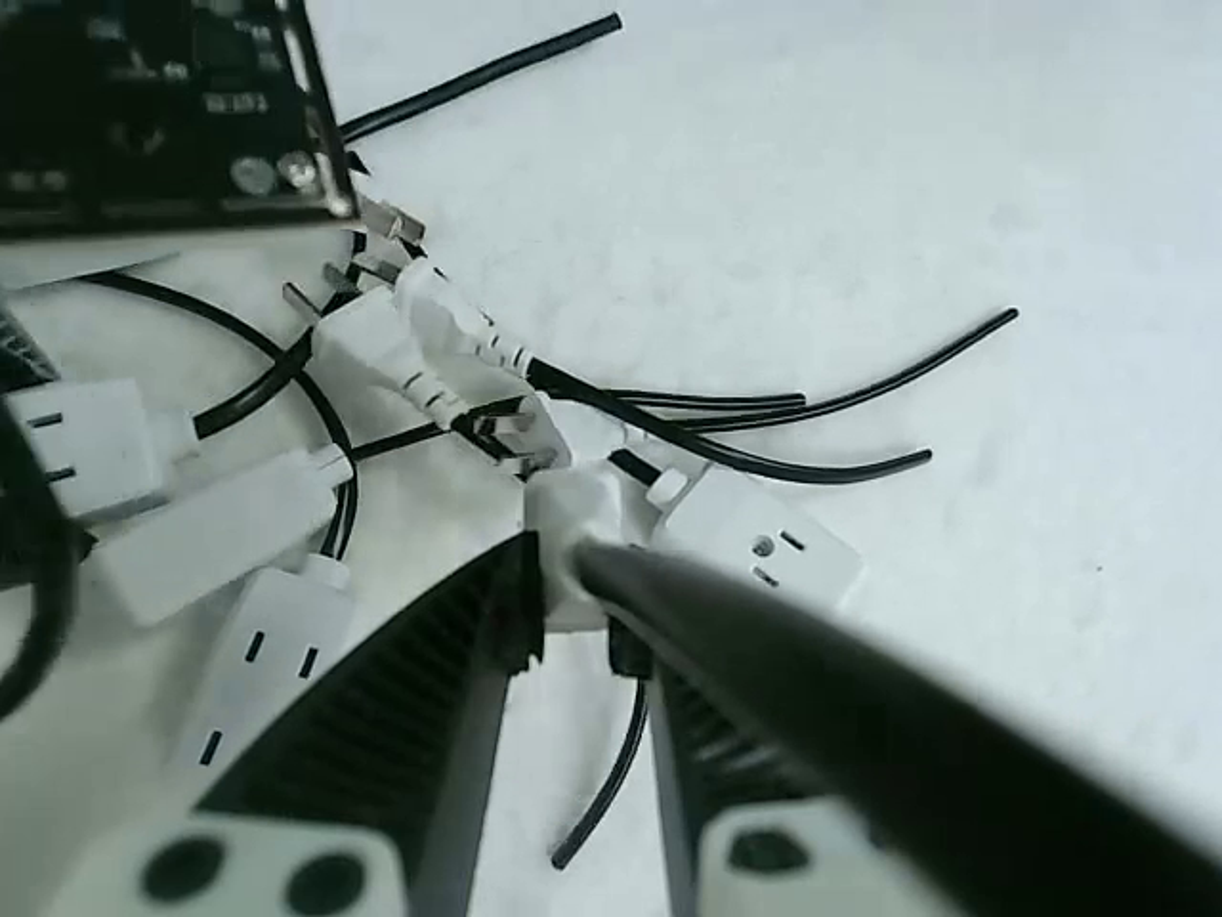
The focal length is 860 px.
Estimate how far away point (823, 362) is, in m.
0.259
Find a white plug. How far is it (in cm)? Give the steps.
Position in the image: (107, 449)
Opposite edges: (85, 383), (147, 506)
Apparent size = √((147 − 85)² + (506 − 383)²) = 138 px
Physical size ≈ 3.0 cm
Depth = focal length × physical size ÷ apparent size = 860 × 3.0 ÷ 138 = 18.7 cm
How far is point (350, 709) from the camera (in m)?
0.095
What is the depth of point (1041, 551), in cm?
25.0
